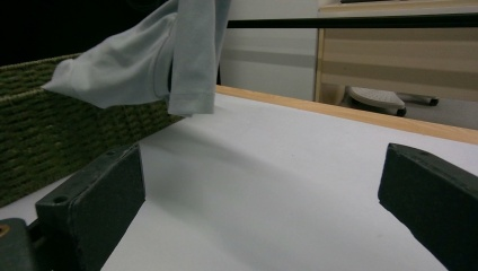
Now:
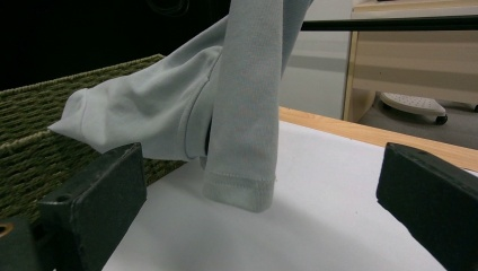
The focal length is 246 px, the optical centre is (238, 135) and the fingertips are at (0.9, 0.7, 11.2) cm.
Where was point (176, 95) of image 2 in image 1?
[146, 50]
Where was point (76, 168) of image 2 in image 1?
[64, 123]
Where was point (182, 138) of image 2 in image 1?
[151, 80]
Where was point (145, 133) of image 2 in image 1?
[123, 79]
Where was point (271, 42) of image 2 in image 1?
[207, 4]
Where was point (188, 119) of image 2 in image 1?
[155, 64]
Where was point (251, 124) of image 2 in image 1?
[196, 57]
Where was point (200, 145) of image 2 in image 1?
[164, 83]
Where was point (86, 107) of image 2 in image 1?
[73, 70]
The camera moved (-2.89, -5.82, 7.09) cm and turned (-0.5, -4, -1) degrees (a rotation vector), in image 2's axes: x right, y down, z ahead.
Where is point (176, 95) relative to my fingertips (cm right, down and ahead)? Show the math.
In image 1: (146, 50)
Lens distortion: small
With the camera's turn undone = (146, 50) rotated by (0.5, 4, 1) degrees = (166, 48)
Parallax in y = 48 - 95 = -47 px
Pixels from centre = 48 - 135 = -87 px
Depth = (focal length * move down - pixels from centre * move ahead) / parallax = (246 * (-5.82) - (-87) * 7.09) / (-47) = (-1431.72 - (-616.83)) / (-47) = -814.89 / (-47) = 17.3 cm
Right of the camera = (x - centre x) * depth / focal length = (176 - 238) * 17.3 / 246 = -4.4 cm
Down from the camera = (y - centre y) * depth / focal length = (95 - 135) * 17.3 / 246 = -2.8 cm
Offset = (right, down, depth) - fingertips = (-4.4, -2.8, 17.3) - (0.9, 0.7, 11.2) = (-5.3, -3.5, 6.1) cm
Would closing now pinch that exact spot? no
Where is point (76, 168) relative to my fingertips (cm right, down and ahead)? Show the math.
In image 1: (64, 123)
Lens distortion: small
With the camera's turn undone = (64, 123) rotated by (0.5, 4, 1) degrees = (89, 119)
Parallax in y = 119 - 168 = -49 px
Pixels from centre = 119 - 135 = -16 px
Depth = (focal length * move down - pixels from centre * move ahead) / parallax = (246 * (-5.82) - (-16) * 7.09) / (-49) = (-1431.72 - (-113.44)) / (-49) = -1318.28 / (-49) = 26.9 cm
Right of the camera: about -18.0 cm
Down from the camera: about 3.7 cm
Offset = (right, down, depth) - fingertips = (-18.0, 3.7, 26.9) - (0.9, 0.7, 11.2) = (-18.9, 3.0, 15.7) cm
Would closing now pinch that exact spot? no
